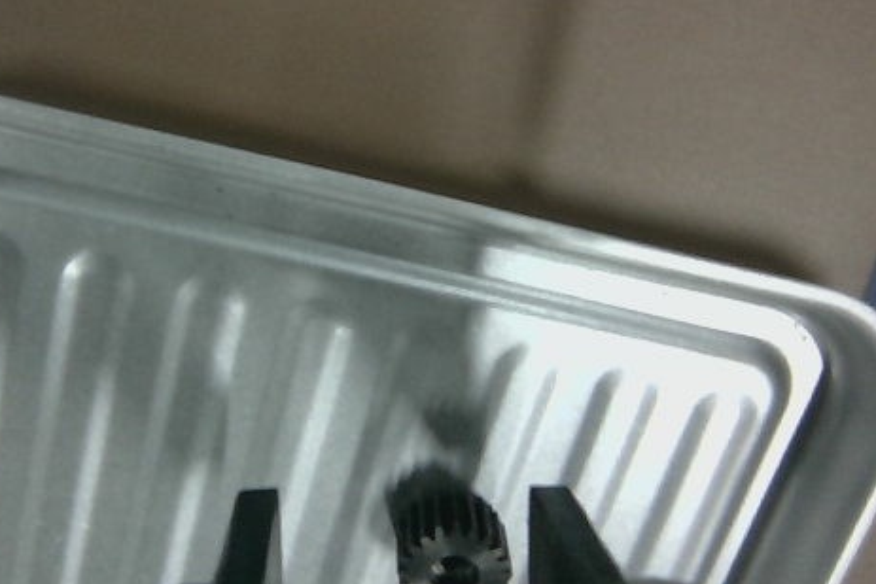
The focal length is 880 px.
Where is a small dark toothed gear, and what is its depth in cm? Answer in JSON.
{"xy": [455, 564], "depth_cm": 16.2}
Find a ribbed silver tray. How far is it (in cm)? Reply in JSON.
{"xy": [59, 327], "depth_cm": 15.7}
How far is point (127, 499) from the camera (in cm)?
16.8
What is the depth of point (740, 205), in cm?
15.4
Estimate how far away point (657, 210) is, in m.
0.154
